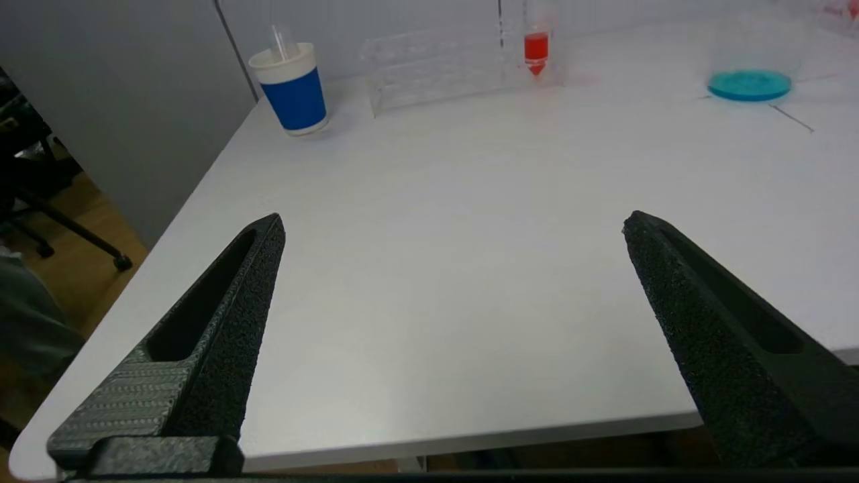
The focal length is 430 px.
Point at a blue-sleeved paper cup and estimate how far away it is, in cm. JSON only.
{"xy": [287, 78], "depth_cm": 50.0}
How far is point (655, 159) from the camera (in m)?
0.379
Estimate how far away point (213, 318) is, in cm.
8.5
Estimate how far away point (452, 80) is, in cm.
55.8
